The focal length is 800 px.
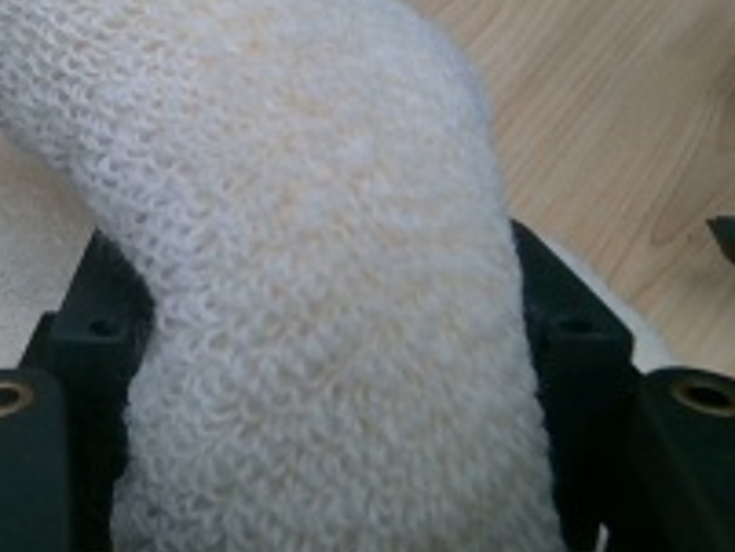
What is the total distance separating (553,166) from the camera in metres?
0.336

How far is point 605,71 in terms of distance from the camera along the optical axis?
35.9cm

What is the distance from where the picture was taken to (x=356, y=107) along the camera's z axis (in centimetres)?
8.2

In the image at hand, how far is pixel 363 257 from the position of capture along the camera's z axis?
78 millimetres

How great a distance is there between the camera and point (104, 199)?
80 millimetres

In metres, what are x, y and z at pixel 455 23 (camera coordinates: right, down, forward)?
(0.036, -0.108, 0.347)

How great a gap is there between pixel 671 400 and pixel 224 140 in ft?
0.156

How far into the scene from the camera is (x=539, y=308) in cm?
8.7

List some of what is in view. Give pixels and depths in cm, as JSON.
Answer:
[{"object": "fabric", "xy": [305, 334], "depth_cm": 7.5}]

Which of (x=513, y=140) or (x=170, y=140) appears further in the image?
(x=513, y=140)

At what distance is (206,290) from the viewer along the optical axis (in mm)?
76

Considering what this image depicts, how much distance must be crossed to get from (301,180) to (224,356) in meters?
0.019

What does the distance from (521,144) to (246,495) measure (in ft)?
0.923

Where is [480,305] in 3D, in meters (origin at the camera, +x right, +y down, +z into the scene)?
(0.010, 0.003, 0.081)

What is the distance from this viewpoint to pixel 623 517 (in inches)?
3.21

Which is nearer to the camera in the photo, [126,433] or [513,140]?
[126,433]

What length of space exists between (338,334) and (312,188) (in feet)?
0.048
